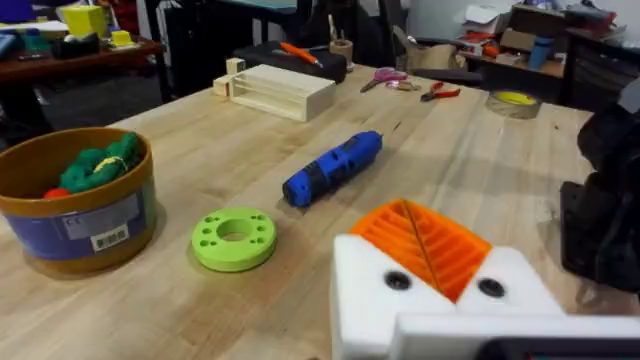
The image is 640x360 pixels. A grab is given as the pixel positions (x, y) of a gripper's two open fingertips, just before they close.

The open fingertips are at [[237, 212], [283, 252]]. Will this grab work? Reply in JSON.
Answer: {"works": true}

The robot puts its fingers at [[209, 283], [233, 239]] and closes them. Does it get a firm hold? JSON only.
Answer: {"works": true}

